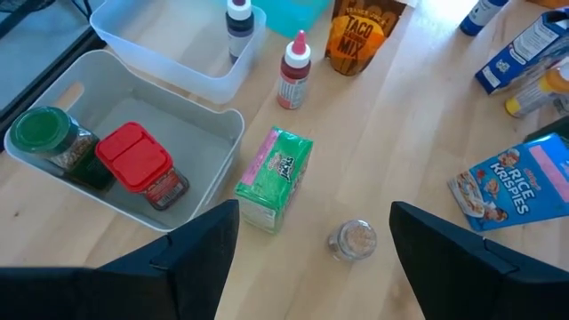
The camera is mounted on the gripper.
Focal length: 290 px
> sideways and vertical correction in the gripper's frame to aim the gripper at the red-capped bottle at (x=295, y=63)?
Left by 0.2 cm; up by 5.0 cm.
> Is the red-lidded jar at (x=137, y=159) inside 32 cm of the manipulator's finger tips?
Yes.
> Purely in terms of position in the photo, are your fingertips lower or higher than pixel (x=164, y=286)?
Higher.
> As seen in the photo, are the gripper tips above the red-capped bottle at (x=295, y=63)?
No.
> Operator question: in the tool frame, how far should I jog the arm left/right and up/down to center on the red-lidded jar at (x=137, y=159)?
Left by 14.8 cm; down by 3.1 cm.
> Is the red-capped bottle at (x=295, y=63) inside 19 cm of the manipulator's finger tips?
No.
